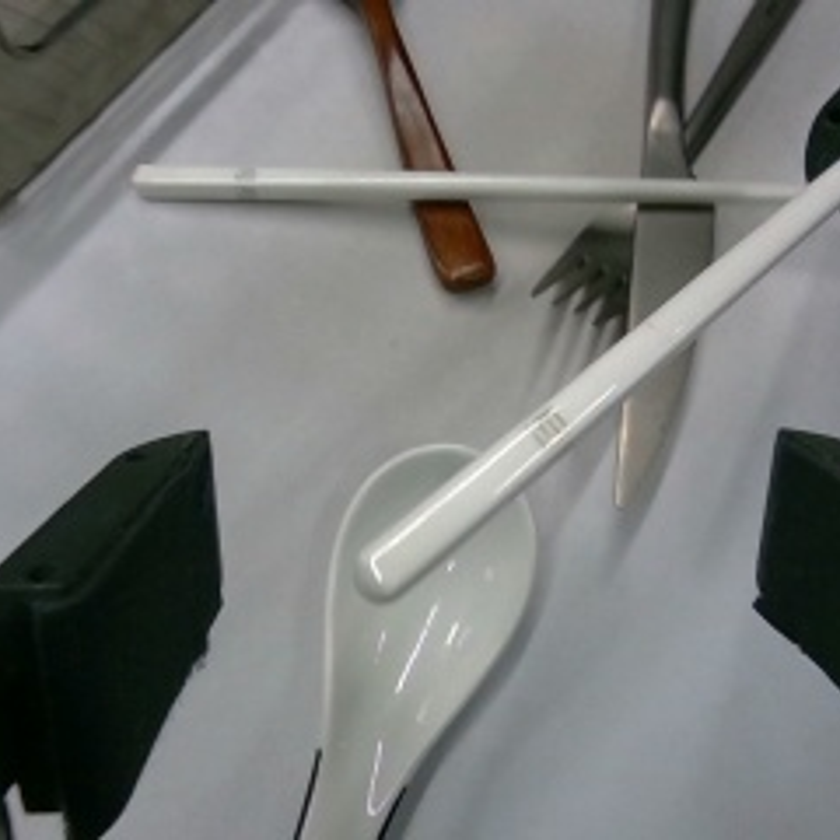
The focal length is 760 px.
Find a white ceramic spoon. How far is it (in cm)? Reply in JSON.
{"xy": [418, 645], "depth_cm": 15.9}
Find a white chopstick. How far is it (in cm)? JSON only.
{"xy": [166, 183], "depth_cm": 21.2}
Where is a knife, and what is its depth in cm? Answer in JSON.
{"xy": [673, 232], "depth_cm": 20.3}
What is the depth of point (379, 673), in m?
0.156
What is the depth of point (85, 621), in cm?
6.6
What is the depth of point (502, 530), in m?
0.162
